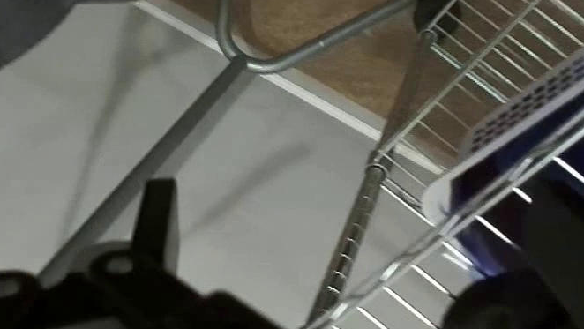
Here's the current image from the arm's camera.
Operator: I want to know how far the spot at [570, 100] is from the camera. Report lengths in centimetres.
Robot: Looks like 55.5 cm.
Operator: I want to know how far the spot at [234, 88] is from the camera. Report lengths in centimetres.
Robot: Looks like 137.8 cm.
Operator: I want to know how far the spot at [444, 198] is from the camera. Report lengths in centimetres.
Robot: Looks like 63.4 cm.
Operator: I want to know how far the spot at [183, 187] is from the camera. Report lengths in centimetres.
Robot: Looks like 109.9 cm.
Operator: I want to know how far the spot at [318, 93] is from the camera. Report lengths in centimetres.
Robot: Looks like 147.5 cm.
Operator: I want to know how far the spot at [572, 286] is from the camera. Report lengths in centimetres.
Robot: Looks like 14.5 cm.
